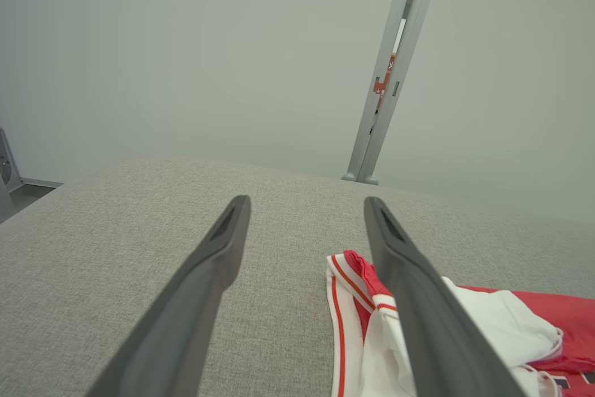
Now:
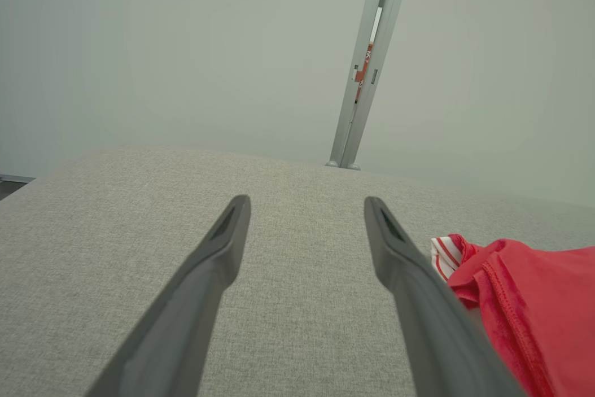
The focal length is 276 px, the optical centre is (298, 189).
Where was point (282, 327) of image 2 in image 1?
[308, 363]
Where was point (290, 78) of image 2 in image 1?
[310, 89]
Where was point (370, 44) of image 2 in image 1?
[392, 56]
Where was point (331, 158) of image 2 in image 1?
[348, 171]
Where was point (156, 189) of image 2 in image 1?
[176, 203]
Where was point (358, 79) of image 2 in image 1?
[379, 90]
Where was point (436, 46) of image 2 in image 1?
[461, 58]
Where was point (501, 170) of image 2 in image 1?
[526, 186]
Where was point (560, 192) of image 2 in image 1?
[587, 211]
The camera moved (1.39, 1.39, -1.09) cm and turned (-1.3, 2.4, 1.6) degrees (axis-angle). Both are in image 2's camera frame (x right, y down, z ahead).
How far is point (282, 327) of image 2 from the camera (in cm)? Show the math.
Same point in image 1: (308, 363)
Lens distortion: small
Corrected for the turn = (308, 363) rotated by (1.3, -2.4, -1.6) degrees = (301, 354)
Disparity in y = 354 - 327 = 27 px
Pixels from centre = 354 - 189 = 165 px
Depth = (focal length * move down - pixels from centre * move ahead) / disparity = (276 * 1.39 - 165 * (-1.09)) / 27 = (383.64 - (-179.85)) / 27 = 563.49 / 27 = 20.9 cm
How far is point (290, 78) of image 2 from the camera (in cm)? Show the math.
Same point in image 1: (310, 89)
Lens distortion: small
Corrected for the turn = (310, 89) rotated by (1.3, -2.4, -1.6) degrees = (296, 82)
Disparity in x = 296 - 290 = 6 px, too small to triangulate
Depth ≈ 68.4 cm
